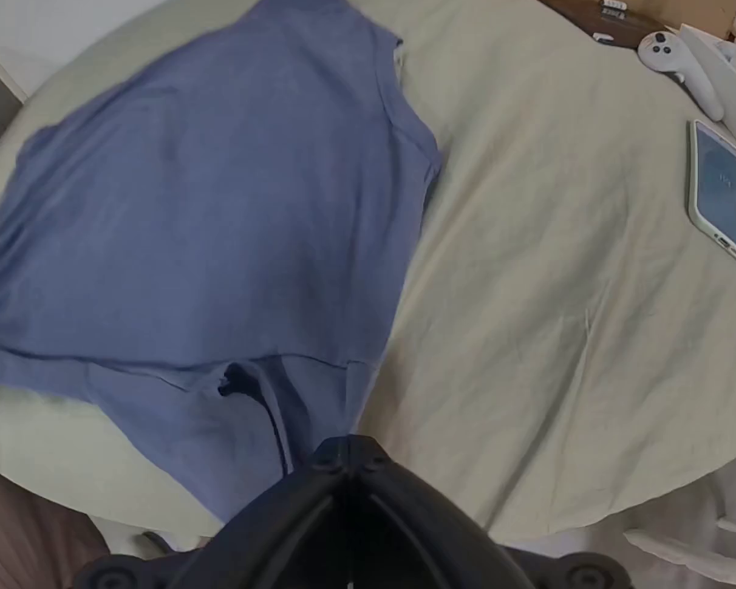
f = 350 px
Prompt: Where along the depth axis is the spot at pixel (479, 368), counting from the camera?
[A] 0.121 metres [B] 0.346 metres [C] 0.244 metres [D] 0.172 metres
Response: D

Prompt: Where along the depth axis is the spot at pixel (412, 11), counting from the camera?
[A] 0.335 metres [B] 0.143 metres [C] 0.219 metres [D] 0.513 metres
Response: A

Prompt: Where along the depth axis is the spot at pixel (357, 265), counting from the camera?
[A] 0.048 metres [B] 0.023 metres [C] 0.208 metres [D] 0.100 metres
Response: C

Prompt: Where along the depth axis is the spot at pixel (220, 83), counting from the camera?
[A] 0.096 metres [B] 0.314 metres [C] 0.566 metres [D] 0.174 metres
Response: B

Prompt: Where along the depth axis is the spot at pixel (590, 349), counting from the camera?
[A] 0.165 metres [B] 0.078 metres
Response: A

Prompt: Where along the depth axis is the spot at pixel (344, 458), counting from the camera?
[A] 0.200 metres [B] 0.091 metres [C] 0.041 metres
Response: B

